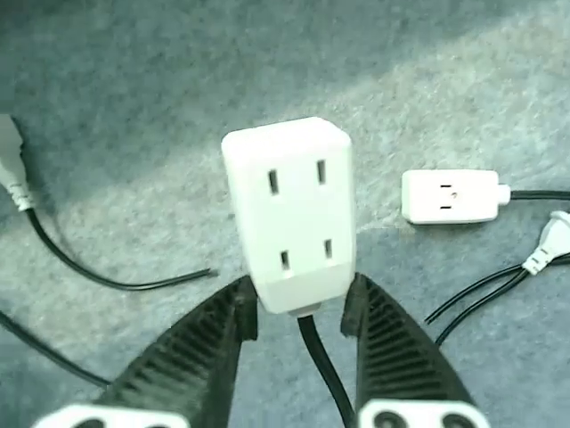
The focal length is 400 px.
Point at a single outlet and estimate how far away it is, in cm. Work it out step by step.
Position in the image: (450, 197)
Endpoints: (402, 197), (511, 197)
Apparent span = 511 − 402 = 109 px
Real span ≈ 6.0 cm
Depth = focal length × real span ÷ apparent span = 400 × 6.0 ÷ 109 = 22.0 cm
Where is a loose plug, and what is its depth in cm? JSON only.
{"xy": [545, 243], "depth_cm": 24.1}
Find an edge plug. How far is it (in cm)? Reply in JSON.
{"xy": [7, 160], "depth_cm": 22.9}
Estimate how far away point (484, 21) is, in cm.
23.2
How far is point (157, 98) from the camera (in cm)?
24.0
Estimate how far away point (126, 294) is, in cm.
25.1
